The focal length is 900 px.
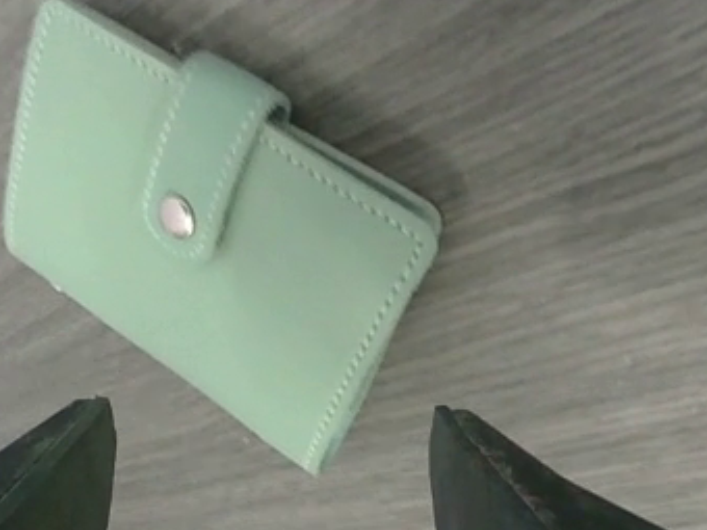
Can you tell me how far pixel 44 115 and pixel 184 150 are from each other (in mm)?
42

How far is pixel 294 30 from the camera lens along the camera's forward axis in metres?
0.188

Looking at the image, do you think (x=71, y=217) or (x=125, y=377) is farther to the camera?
(x=125, y=377)

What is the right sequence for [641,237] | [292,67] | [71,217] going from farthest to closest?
[71,217]
[292,67]
[641,237]

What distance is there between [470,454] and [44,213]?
0.474 feet

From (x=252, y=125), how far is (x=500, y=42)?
51 mm

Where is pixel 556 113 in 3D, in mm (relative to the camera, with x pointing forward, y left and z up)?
(168, -37, 27)

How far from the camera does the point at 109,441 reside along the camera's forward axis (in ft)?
0.452

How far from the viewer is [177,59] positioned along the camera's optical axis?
0.197 m

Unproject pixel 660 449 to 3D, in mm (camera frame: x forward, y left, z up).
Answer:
(183, -61, -37)

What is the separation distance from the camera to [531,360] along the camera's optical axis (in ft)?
0.623

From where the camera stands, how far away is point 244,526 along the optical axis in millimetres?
257

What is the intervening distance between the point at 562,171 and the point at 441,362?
5.2cm

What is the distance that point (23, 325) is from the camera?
0.275 meters

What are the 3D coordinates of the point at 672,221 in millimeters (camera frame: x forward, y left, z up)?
(165, -56, 8)

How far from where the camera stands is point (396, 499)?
22.3 cm

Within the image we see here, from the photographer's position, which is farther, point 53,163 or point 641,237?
point 53,163

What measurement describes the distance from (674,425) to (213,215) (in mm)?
102

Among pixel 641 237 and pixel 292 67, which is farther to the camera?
pixel 292 67

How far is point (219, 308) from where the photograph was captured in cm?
20.4

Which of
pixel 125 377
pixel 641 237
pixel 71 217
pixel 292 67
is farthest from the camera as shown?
pixel 125 377

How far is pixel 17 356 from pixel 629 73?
20.8 centimetres

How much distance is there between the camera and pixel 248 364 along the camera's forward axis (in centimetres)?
20.7
